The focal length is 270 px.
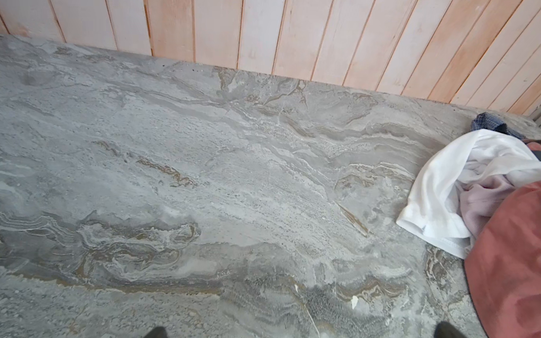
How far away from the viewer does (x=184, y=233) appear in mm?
276

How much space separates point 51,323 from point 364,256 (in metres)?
0.282

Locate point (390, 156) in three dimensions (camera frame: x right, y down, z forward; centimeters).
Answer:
(19.1, -1.8, 40.3)

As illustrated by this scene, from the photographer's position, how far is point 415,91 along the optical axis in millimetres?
549

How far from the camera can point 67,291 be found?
23.1 cm

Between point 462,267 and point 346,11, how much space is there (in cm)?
39.6

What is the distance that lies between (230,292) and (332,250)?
116 mm

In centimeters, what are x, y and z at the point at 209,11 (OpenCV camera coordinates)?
(-8.7, -21.9, 42.7)

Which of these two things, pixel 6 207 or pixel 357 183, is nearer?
pixel 6 207

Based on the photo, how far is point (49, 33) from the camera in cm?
43.4

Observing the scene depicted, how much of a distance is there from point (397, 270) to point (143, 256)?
0.264m

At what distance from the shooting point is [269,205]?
311 mm

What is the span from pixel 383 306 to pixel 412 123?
0.335m

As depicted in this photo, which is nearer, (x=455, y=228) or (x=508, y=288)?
(x=508, y=288)

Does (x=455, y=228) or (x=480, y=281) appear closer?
(x=480, y=281)

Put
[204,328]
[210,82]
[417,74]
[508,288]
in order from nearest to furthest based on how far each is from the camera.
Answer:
[204,328] < [508,288] < [210,82] < [417,74]

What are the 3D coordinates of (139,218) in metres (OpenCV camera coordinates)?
(-0.127, 0.046, 0.279)

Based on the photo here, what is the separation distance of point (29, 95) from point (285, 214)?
12.85 inches

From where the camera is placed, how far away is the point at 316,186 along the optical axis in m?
0.341

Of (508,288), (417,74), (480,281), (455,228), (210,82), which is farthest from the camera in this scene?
(417,74)

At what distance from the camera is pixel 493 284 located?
0.849ft

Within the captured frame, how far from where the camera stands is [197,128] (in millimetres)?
367

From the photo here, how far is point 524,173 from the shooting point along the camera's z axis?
0.288 m
